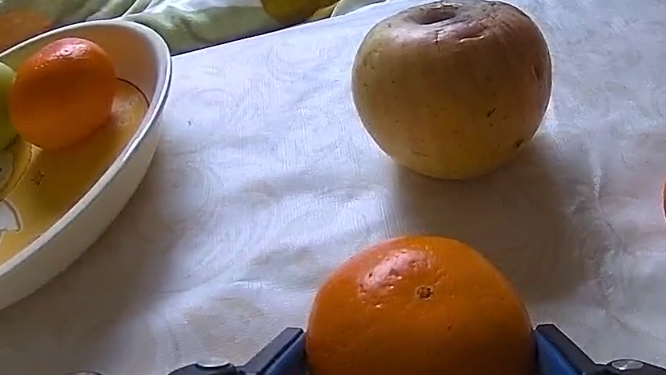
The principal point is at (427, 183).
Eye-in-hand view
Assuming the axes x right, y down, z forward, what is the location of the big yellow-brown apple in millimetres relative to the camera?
[10, -39, 183]
